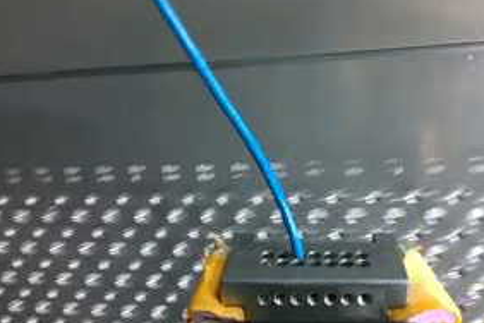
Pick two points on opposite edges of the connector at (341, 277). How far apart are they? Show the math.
Real span: about 4.1 cm
Opposite edges: (222, 277), (407, 277)
Span in the image = 407 - 222 = 185 px
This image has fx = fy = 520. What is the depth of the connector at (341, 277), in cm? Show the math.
Depth = focal length * real span / span in the image = 520 * 4.1 / 185 = 11.5 cm
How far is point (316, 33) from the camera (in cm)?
24.4
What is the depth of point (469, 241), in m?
0.257
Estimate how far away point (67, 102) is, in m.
0.282
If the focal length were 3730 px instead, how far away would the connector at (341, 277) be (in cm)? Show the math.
Depth = focal length * real span / span in the image = 3730 * 4.1 / 185 = 82.7 cm
